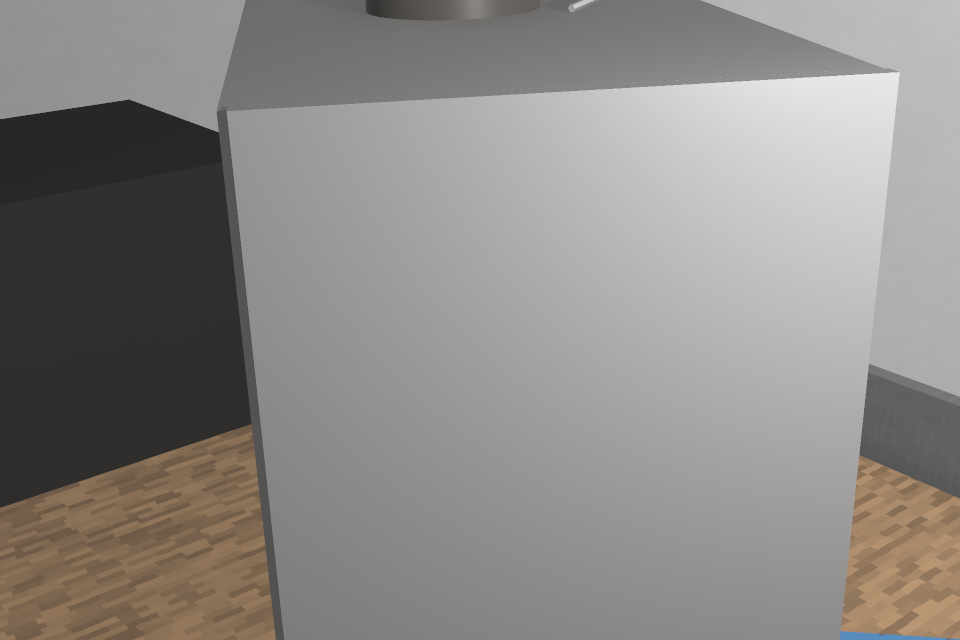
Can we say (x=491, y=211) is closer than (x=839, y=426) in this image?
Yes

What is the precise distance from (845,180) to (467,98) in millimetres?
142

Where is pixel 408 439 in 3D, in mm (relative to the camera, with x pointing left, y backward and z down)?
(26, -438, 44)

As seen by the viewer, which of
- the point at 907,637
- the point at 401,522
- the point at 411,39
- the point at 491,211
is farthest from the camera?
the point at 907,637

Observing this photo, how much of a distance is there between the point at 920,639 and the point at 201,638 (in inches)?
24.07

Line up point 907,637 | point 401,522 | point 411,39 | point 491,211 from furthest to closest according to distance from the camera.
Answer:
point 907,637 → point 411,39 → point 401,522 → point 491,211

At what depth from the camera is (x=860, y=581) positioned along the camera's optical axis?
3.614 feet

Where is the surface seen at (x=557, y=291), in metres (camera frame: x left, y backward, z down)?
(-0.028, -0.425, -0.010)

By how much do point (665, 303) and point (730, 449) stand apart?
7.0cm

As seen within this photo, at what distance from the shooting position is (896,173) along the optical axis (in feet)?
8.727

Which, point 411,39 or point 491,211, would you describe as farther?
point 411,39

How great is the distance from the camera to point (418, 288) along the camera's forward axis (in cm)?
41.6

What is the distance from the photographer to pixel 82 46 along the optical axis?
3.817 meters

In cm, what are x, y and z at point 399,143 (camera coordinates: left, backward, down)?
(2.7, -39.6, -5.9)

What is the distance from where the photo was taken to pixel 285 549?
0.447 metres

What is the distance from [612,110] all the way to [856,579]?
82.8 centimetres

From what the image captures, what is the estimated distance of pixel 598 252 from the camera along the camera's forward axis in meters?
0.422

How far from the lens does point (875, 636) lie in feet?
3.146

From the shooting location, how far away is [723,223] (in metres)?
0.425

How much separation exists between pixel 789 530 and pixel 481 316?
16.2 centimetres

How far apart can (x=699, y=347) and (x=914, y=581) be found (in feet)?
2.521

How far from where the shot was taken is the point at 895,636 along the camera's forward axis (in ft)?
3.144
